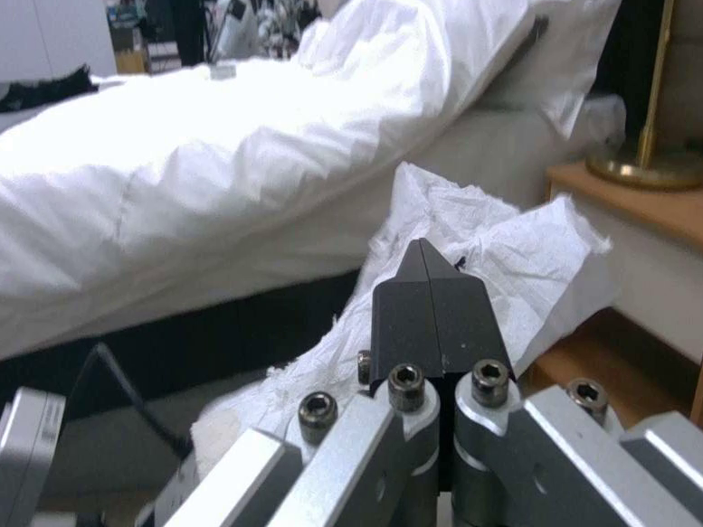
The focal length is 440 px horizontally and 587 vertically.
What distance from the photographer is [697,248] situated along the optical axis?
2.073 feet

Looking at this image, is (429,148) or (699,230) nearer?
(699,230)

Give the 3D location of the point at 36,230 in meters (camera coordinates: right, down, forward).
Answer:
(-0.414, -0.033, 0.609)

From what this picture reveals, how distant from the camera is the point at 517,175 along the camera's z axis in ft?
2.91

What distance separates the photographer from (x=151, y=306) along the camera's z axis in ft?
2.46

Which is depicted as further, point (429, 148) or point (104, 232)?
point (429, 148)

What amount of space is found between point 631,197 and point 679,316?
0.576ft

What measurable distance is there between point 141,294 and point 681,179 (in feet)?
3.10

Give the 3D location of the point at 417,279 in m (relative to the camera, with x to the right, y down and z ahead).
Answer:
(0.021, 0.004, 0.137)

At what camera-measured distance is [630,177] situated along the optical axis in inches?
30.50

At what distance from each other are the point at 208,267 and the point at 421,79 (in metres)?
0.43

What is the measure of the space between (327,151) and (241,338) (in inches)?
11.26

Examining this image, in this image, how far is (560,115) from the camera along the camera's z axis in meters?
0.85

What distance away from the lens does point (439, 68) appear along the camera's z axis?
743 mm

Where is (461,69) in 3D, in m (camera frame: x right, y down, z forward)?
(0.193, -0.254, 0.749)

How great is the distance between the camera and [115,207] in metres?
0.62

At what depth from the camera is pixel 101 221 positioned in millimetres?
622

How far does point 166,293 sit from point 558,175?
2.478 ft

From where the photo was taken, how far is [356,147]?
0.69 metres

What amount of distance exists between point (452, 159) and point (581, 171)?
28.0 centimetres
